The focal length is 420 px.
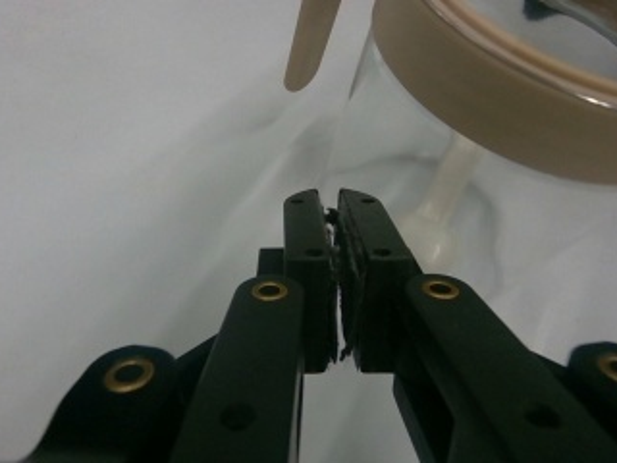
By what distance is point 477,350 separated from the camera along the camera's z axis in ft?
0.20

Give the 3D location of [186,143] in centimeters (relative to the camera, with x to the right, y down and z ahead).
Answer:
(-5.0, -3.6, 16.9)

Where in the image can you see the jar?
[508, 164]

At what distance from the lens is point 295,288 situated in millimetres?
77

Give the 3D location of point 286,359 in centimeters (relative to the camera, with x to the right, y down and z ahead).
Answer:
(-0.3, 1.8, 6.0)

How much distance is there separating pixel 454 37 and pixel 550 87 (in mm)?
22

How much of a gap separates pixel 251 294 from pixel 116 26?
18.8 cm

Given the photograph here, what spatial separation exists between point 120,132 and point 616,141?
160mm

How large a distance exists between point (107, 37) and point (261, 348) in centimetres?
19.4

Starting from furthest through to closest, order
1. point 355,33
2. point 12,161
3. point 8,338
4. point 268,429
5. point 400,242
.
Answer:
point 355,33 > point 12,161 > point 8,338 > point 400,242 > point 268,429

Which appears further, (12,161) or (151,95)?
(151,95)

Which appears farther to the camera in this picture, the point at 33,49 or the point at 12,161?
the point at 33,49

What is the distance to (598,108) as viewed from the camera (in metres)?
0.08

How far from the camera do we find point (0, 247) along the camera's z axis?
13.1cm

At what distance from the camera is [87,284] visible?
0.425 ft

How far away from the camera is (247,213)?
15.6cm

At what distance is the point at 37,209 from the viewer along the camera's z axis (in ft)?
0.46

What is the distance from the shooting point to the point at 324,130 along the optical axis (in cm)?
18.8
